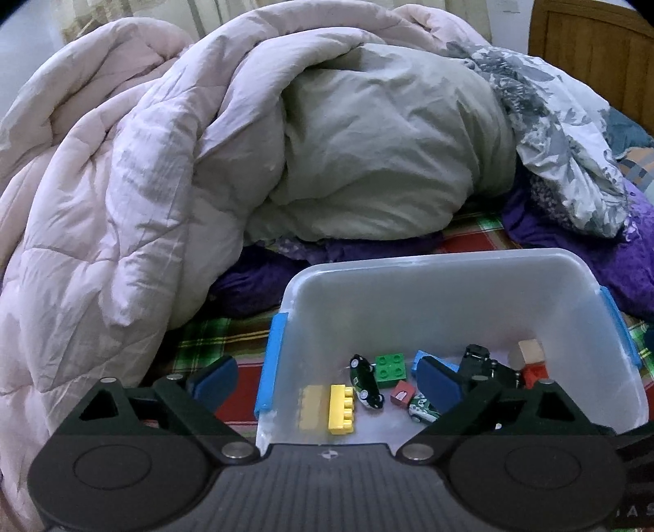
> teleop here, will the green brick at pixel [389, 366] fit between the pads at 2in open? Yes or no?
yes
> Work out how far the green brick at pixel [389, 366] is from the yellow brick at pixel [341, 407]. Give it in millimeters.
67mm
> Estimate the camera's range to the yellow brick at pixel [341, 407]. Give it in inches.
Depth: 11.4in.
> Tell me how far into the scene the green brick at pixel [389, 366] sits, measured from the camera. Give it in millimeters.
Estimated at 311mm.
